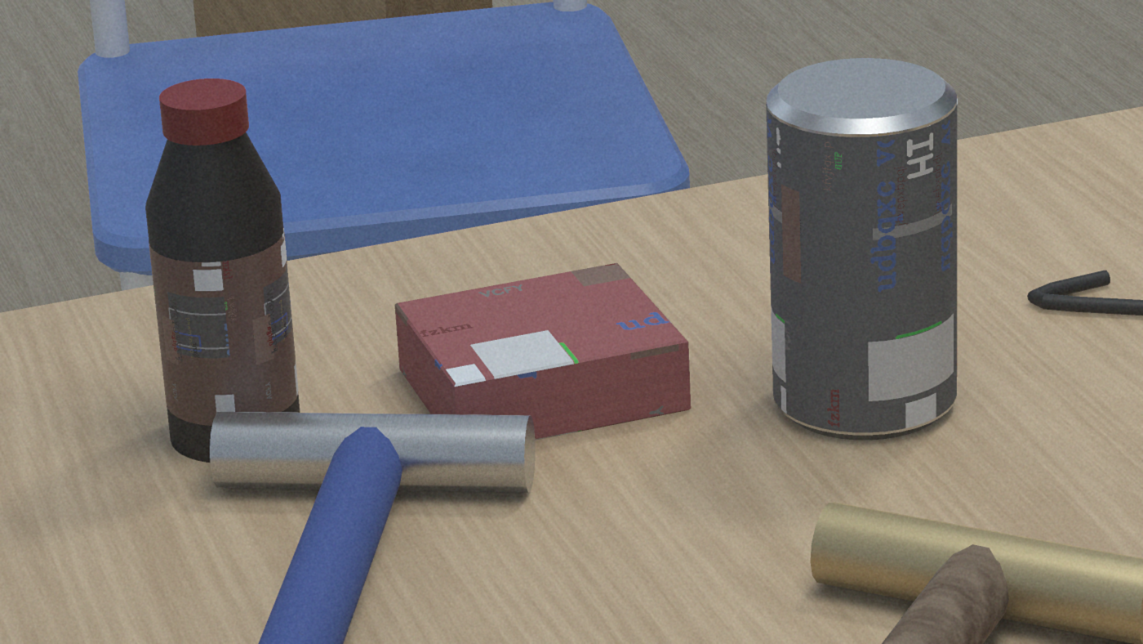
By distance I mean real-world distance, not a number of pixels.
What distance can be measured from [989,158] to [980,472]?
0.284m

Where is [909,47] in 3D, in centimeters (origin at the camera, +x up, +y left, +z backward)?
(32.2, -39.7, -401.9)

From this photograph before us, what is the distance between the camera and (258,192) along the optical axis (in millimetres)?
1184

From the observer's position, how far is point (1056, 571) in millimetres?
1070

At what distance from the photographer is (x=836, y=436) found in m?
1.209

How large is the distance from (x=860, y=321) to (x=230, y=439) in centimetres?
22.2

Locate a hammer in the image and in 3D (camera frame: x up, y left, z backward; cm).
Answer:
(358, 490), at (-5.6, 7.1, -113.8)

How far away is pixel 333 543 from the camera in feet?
3.624

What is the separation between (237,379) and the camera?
120.2 centimetres

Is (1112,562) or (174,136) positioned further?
(174,136)

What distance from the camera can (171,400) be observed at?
3.991 ft

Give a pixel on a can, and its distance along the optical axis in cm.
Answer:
(863,247), 117.2 cm

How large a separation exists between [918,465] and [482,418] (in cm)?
15.3

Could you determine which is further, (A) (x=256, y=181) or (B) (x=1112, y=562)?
(A) (x=256, y=181)

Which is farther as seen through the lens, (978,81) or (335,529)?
(978,81)

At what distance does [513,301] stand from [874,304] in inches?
5.87

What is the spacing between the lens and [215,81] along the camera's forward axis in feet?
3.910

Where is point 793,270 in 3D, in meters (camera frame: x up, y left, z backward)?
(0.018, -0.077, -1.189)

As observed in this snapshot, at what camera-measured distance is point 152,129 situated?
8.646ft
